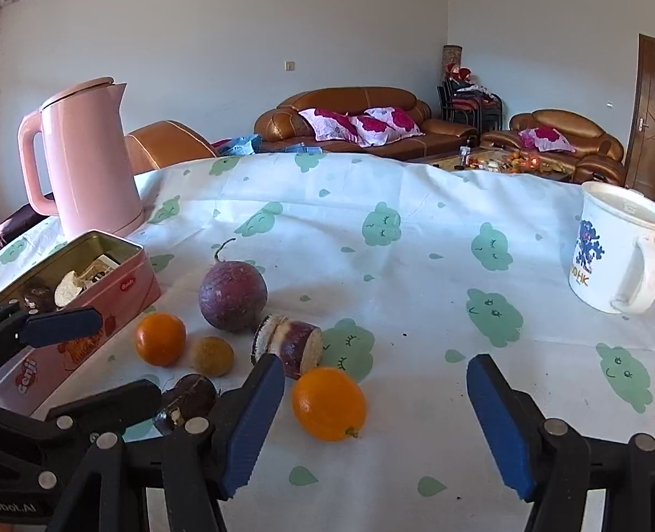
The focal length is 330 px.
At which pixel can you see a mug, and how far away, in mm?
(617, 251), 187 mm

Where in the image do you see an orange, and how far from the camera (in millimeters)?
(329, 402), 150 millimeters

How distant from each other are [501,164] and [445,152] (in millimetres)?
1183

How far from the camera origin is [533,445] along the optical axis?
60 mm

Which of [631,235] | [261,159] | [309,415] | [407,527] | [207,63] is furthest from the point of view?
[207,63]

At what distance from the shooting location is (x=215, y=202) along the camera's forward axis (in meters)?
0.432

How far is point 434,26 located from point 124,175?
4.588 m

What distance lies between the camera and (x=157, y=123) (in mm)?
1378

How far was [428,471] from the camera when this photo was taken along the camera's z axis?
0.136m

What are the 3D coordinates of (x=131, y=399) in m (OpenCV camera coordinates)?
(-0.082, 0.053, 0.111)

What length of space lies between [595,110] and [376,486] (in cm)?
429.5

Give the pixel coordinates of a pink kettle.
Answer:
[88, 164]

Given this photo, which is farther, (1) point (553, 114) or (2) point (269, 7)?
(1) point (553, 114)

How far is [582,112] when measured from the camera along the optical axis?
2.702 meters

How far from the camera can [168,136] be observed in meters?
1.295

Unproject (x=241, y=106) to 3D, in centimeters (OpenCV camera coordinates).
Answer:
(-75.7, -132.6, 250.2)

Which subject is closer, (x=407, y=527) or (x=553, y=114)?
(x=407, y=527)

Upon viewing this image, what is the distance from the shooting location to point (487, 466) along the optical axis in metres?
0.131

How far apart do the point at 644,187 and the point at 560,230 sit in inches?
159.12

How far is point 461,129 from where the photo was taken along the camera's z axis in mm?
3069
